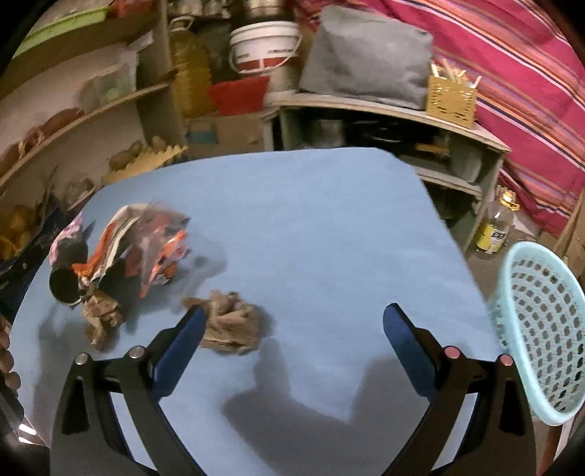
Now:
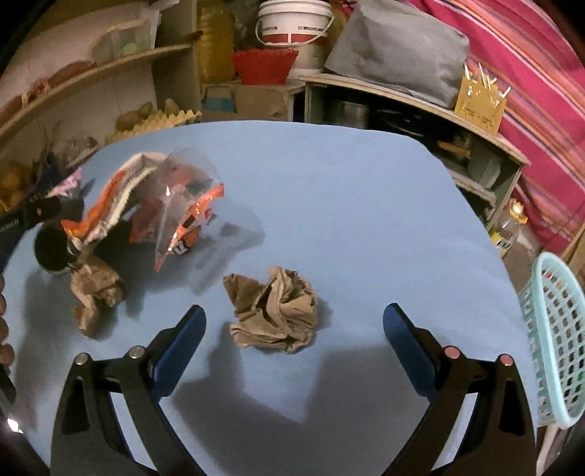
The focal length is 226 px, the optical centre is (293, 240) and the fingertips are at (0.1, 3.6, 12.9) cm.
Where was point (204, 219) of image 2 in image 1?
[178, 256]
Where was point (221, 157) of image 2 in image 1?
[198, 195]
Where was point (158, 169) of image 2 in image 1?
[140, 218]
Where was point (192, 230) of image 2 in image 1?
[169, 265]
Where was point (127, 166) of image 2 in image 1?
[117, 218]
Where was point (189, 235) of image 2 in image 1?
[168, 269]
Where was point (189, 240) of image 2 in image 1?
[169, 272]
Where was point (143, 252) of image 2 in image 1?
[133, 285]
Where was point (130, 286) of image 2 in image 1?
[127, 311]
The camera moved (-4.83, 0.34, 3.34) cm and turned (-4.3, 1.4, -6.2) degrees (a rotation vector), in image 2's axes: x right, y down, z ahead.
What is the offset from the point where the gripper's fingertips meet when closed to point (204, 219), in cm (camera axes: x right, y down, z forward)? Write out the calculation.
In image 1: (178, 256)
Lens distortion: too large to triangulate
Depth by eye ≈ 16.6 cm
Right of the camera ≈ -6.9 cm
Down from the camera ≈ -1.6 cm
From the fingertips = (right, down, depth) - fingertips = (-6.9, -1.6, 16.6) - (0.1, 3.6, 12.9) = (-7.0, -5.2, 3.7) cm
Between the fingers? no
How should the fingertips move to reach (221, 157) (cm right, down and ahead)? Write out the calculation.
In image 1: (198, 195)
Lens distortion: too large to triangulate
Depth by eye ≈ 27.4 cm
Right of the camera ≈ -9.5 cm
Down from the camera ≈ -11.0 cm
From the fingertips = (right, down, depth) - fingertips = (-9.5, -11.0, 27.4) - (0.1, 3.6, 12.9) = (-9.6, -14.6, 14.5) cm
Between the fingers? no
